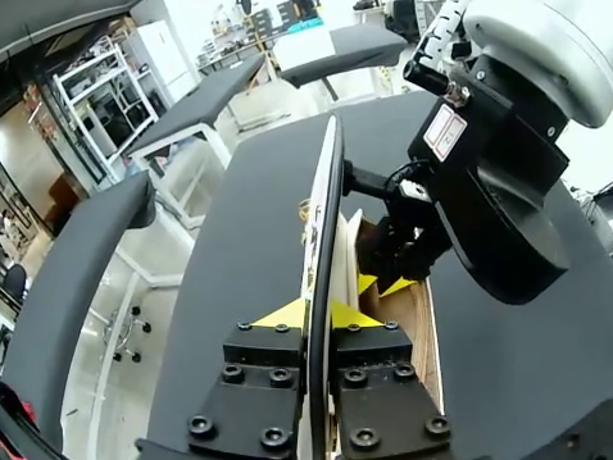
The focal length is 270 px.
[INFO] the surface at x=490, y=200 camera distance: 0.089 metres
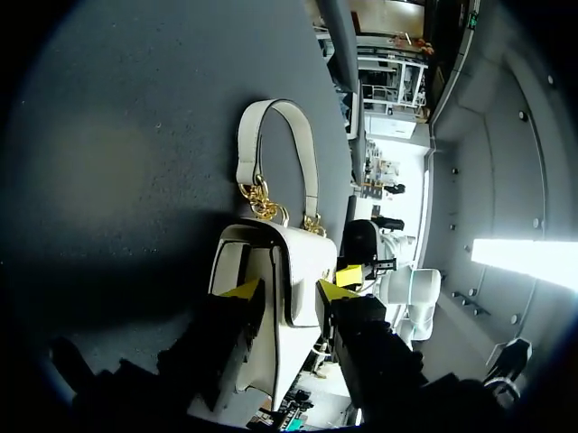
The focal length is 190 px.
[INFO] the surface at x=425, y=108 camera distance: 3.119 metres
